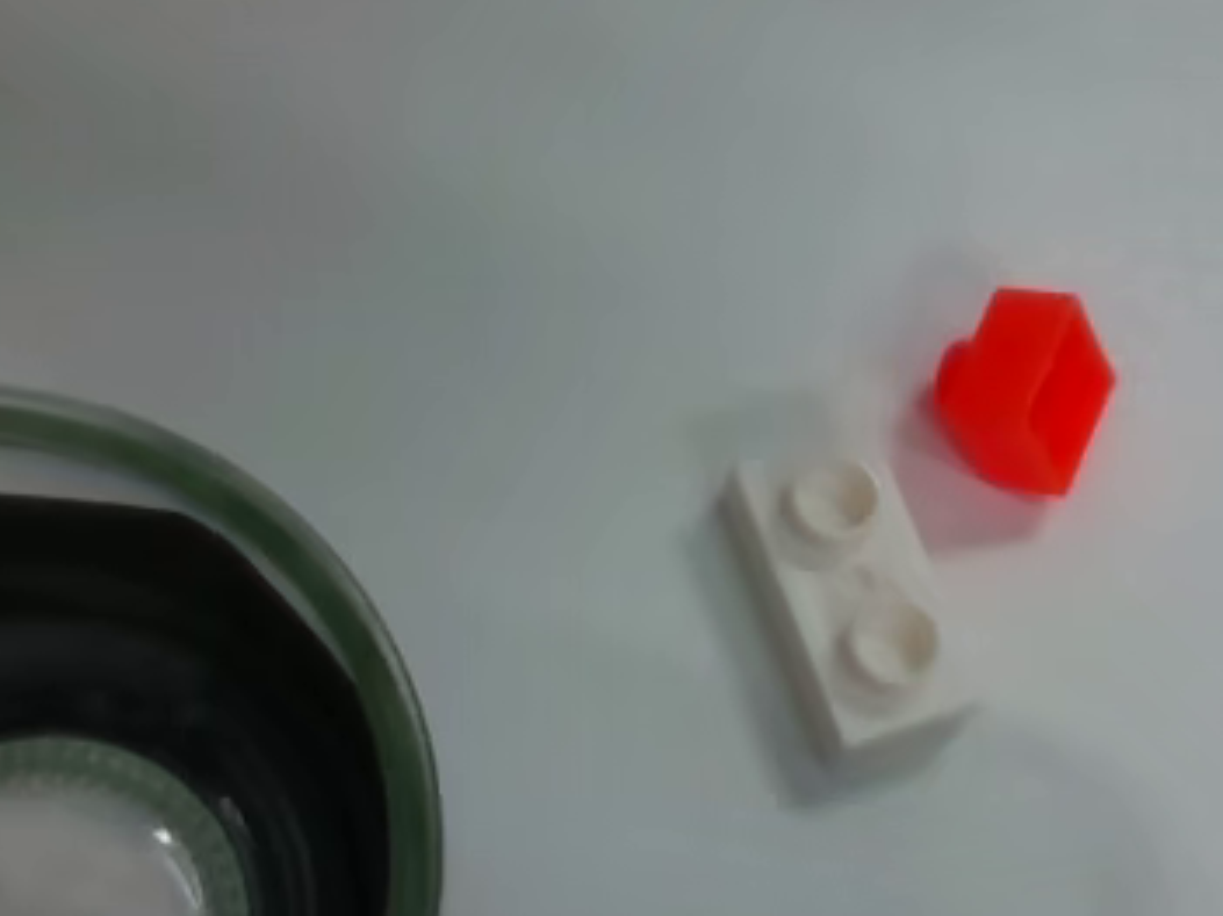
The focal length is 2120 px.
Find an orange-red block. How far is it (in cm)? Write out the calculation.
Position in the image: (1022, 391)
Endpoints: (984, 474), (1061, 295)
Apparent size = sqrt((1061 - 984)^2 + (474 - 295)^2) = 195 px
Physical size ≈ 2.0 cm
Depth = focal length * physical size / apparent size = 2120 * 2.0 / 195 = 21.7 cm
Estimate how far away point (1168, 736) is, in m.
0.22
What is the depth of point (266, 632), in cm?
18.1
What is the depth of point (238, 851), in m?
0.20
